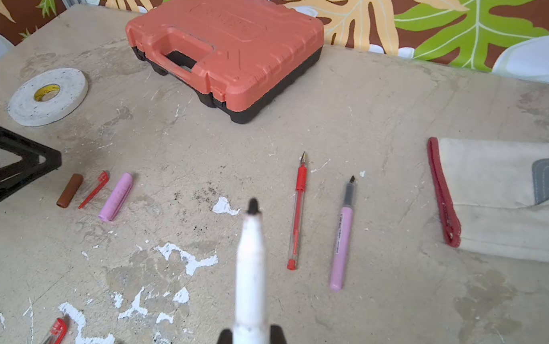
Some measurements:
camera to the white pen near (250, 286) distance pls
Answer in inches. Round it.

Estimated at 3 inches.

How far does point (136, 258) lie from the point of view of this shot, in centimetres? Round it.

Somewhere near 26 centimetres.

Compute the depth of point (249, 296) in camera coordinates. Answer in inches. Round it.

Point (249, 296) sits about 3 inches away.

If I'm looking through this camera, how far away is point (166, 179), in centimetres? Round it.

It's 32 centimetres away.

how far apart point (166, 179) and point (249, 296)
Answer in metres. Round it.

Close to 0.28 metres.

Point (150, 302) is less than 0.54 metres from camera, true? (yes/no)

yes

